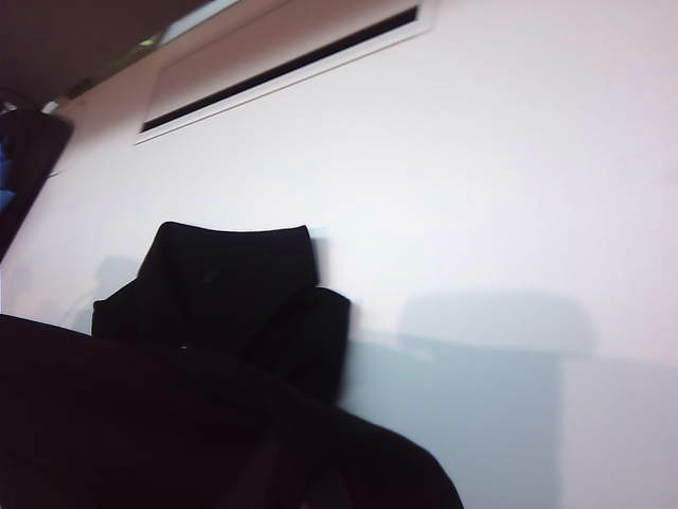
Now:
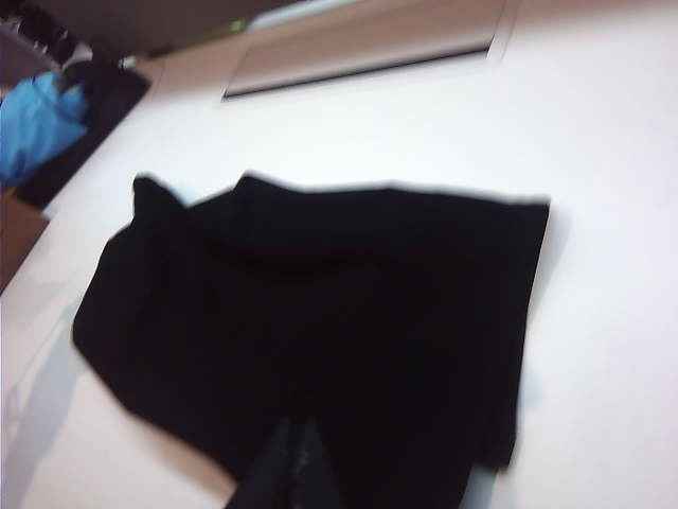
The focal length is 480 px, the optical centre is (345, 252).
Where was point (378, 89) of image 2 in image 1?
[301, 90]
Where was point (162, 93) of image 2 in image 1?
[85, 136]
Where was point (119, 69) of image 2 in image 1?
[40, 116]
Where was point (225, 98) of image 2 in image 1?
[143, 129]
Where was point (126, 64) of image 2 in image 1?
[47, 108]
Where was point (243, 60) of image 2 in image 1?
[158, 83]
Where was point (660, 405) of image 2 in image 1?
out of view
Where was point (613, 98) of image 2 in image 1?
[581, 50]
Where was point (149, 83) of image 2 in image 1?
[72, 125]
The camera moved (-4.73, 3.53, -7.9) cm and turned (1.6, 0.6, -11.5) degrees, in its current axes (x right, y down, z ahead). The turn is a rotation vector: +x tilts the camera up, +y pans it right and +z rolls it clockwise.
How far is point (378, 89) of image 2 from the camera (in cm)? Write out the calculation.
Same point in image 1: (301, 90)
Lens distortion: small
With the camera's turn undone = (301, 90) rotated by (-1.6, -0.6, 11.5) degrees = (328, 99)
Parallax in x = 328 - 378 = -50 px
Pixels from centre = 328 - 345 = -17 px
Depth = (focal length * move right - pixels from centre * move ahead) / parallax = (480 * (-4.73) - (-17) * (-7.9)) / (-50) = (-2270.4 - 134.3) / (-50) = -2404.7 / (-50) = 48.1 cm
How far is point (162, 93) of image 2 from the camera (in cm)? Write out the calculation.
Same point in image 1: (85, 136)
Lens distortion: small
With the camera's turn undone = (85, 136) rotated by (-1.6, -0.6, 11.5) degrees = (108, 100)
Parallax in x = 108 - 162 = -54 px
Pixels from centre = 108 - 345 = -237 px
Depth = (focal length * move right - pixels from centre * move ahead) / parallax = (480 * (-4.73) - (-237) * (-7.9)) / (-54) = (-2270.4 - 1872.3) / (-54) = -4142.7 / (-54) = 76.7 cm
